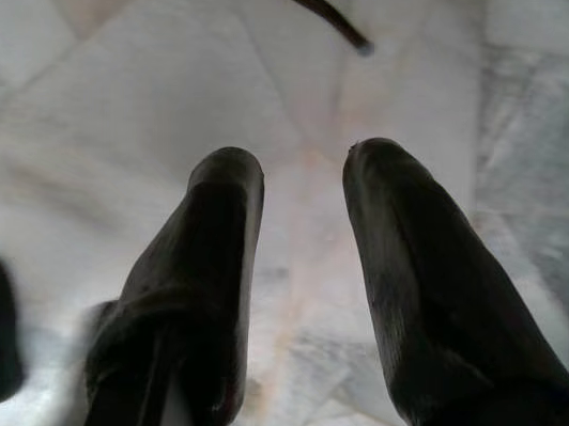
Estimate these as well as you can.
Q: how far between the spot at (90, 5) and the spot at (137, 137)
[cm] Just the number.
A: 20
Q: How far from the camera would you say the spot at (502, 112) is? [cm] Just the number.
A: 78
Q: Give the depth of the spot at (90, 5) relative to the camera. [cm] Just the number.
A: 61
Q: depth of the spot at (56, 316)
[cm] Just the number.
A: 61
Q: Farther one, the spot at (498, 87) or the spot at (305, 77)?
A: spot at (498, 87)
Q: Please report the distance between the lens and the spot at (301, 189). [cm] Just the number.
A: 67
